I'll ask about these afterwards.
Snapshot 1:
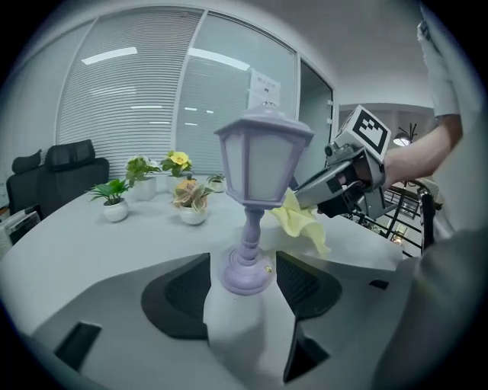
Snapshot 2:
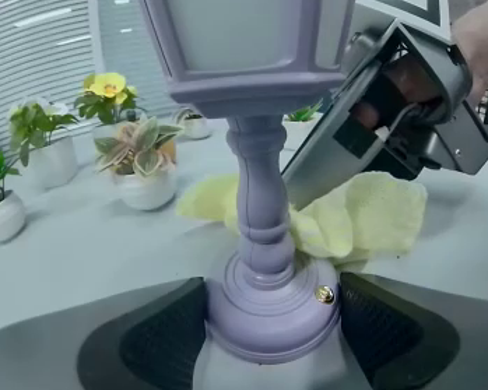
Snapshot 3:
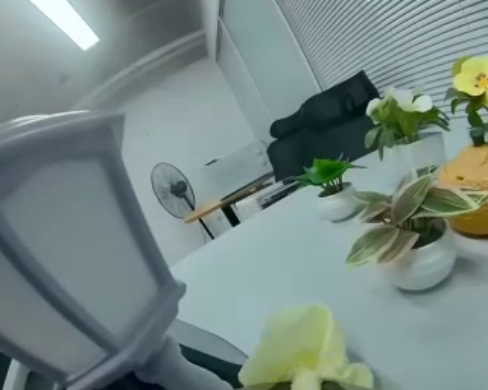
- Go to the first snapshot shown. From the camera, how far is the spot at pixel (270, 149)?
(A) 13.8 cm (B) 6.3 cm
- B
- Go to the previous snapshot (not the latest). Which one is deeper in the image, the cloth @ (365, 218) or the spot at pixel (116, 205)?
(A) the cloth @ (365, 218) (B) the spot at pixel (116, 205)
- B
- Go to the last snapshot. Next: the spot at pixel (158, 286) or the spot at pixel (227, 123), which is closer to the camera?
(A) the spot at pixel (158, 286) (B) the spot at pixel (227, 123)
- A
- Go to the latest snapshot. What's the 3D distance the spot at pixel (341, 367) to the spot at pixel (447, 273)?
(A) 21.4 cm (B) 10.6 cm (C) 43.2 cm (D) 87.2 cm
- B
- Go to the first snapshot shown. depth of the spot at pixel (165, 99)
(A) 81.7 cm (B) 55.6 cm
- B
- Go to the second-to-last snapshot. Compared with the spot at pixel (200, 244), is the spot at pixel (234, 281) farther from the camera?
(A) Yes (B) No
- B
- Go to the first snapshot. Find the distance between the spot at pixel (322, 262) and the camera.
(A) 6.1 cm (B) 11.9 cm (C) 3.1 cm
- A
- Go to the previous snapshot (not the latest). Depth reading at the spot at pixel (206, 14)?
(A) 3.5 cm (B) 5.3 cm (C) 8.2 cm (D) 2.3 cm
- A
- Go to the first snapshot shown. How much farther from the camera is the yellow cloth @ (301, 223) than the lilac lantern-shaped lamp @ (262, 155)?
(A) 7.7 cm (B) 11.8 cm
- A
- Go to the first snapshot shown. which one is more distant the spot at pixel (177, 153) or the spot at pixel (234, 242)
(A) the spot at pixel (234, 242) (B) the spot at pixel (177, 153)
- B
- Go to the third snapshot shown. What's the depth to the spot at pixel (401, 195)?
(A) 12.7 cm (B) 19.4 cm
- A
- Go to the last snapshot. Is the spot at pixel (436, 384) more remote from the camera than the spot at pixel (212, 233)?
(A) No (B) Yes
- A
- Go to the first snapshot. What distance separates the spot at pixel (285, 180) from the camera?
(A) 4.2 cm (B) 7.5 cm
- B
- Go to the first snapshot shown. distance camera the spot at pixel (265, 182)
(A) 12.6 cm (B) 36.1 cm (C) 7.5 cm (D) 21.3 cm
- C
